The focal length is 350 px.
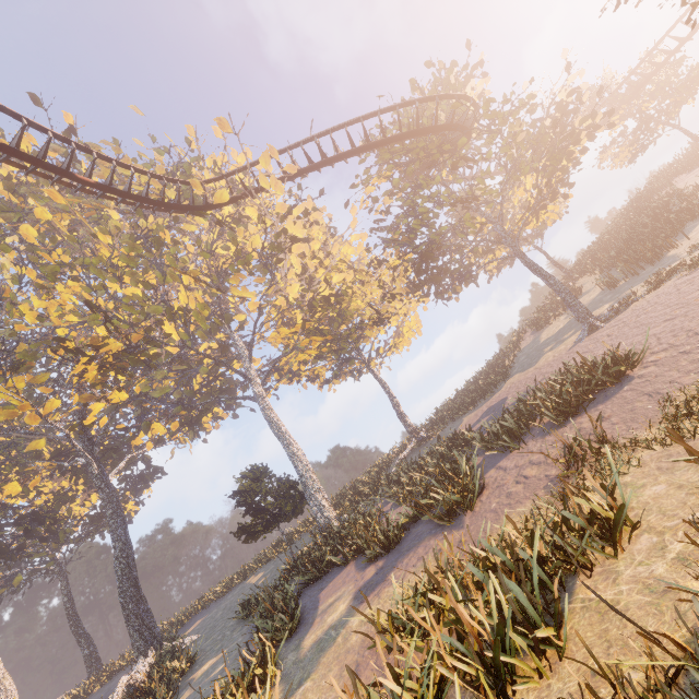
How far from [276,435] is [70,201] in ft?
72.1

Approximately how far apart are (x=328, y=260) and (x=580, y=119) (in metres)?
18.6

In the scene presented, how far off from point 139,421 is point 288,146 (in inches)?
1025

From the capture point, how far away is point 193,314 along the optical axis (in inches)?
845

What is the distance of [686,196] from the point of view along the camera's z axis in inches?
1005

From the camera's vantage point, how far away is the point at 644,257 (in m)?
23.0

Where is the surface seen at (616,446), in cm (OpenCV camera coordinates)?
(588, 213, 770)

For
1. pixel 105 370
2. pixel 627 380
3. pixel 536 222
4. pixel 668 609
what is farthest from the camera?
pixel 536 222

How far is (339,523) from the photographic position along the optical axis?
20672mm

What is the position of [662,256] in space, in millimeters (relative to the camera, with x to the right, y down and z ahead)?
(18927, -5649, 21141)

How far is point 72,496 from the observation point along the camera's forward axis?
111 ft

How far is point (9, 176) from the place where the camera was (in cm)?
2608

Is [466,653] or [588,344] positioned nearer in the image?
[466,653]

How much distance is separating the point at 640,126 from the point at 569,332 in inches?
901

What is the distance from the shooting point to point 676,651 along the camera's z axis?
3201mm

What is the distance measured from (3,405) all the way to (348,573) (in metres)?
21.2

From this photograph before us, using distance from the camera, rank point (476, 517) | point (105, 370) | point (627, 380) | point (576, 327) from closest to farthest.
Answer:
1. point (476, 517)
2. point (627, 380)
3. point (105, 370)
4. point (576, 327)

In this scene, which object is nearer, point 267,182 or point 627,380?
point 627,380

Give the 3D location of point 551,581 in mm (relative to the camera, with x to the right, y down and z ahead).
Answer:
(3099, 3569, 5375)

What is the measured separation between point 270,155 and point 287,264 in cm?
768

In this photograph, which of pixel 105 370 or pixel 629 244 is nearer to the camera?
pixel 105 370

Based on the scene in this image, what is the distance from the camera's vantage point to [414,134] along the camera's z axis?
727 inches

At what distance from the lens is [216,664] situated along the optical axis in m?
14.6
